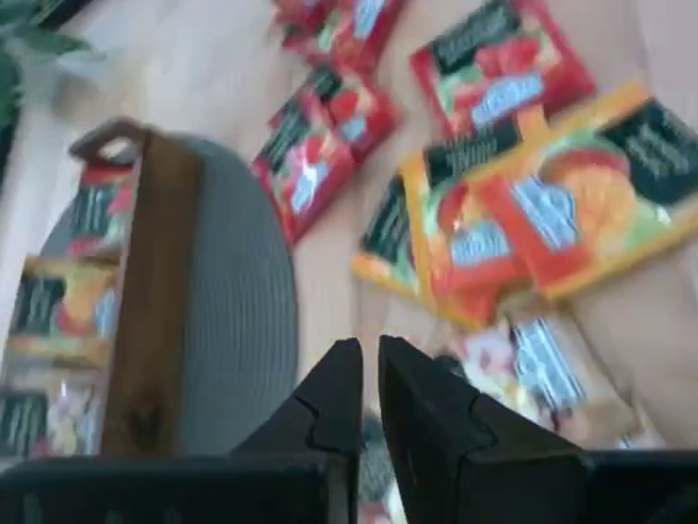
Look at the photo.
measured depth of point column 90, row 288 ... 307 mm
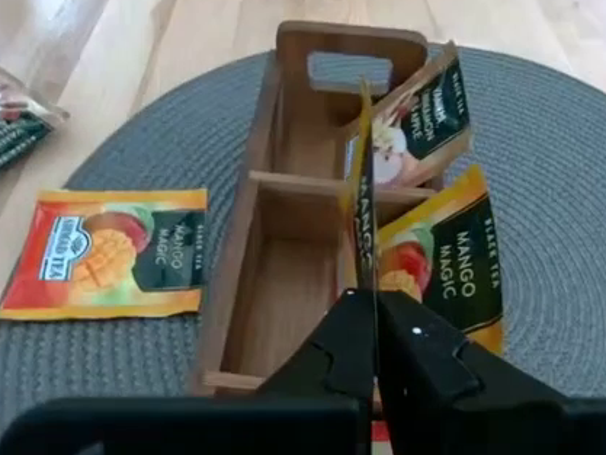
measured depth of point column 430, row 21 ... 339 mm
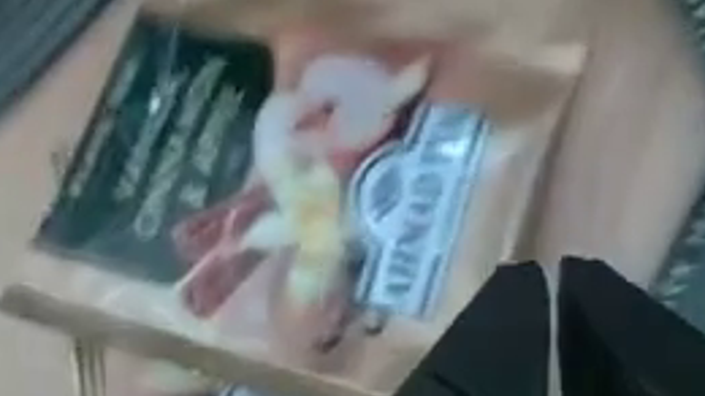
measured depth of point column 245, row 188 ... 148 mm
